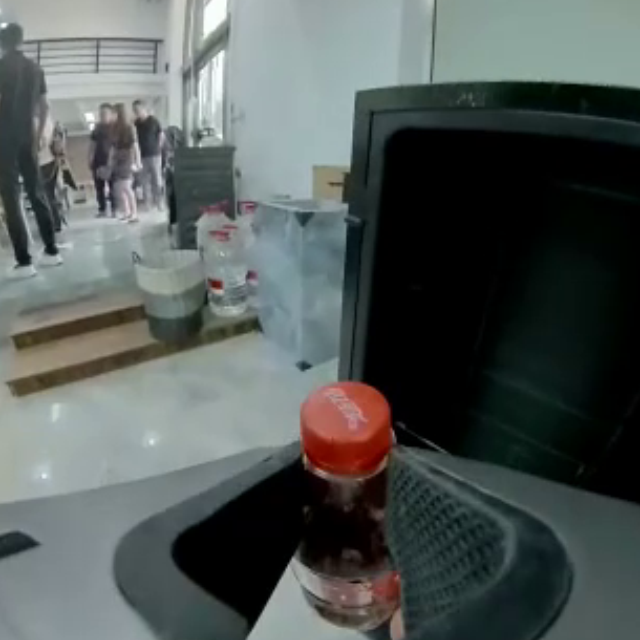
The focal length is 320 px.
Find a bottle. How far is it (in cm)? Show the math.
Position in the image: (227, 267)
Edges: (225, 229), (225, 315)
Apparent span = 315 - 229 = 86 px
Physical span: about 51.2 cm
Distance from the camera = focal length * physical span / apparent span = 320 * 51.2 / 86 = 190.5 cm
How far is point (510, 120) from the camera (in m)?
0.164
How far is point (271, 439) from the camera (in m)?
1.134
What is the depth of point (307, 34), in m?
1.759
